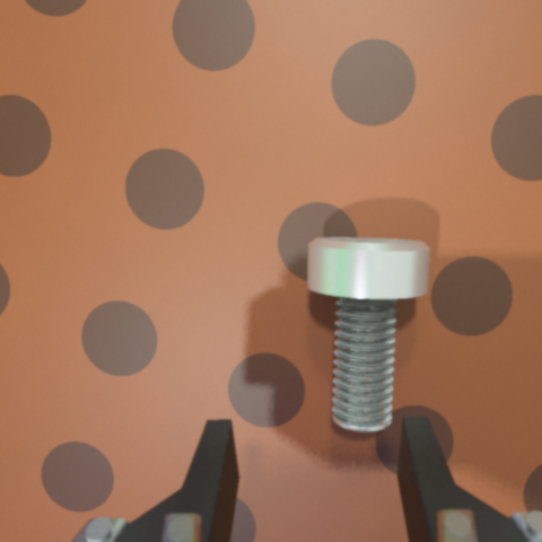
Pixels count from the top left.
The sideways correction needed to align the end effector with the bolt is 0.015 meters to the right.
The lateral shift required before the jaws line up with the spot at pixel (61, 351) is 0.095 meters to the left.
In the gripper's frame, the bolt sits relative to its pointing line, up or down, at 0.012 meters up.
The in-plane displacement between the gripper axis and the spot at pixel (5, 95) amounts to 0.110 meters to the left and 0.067 meters up.
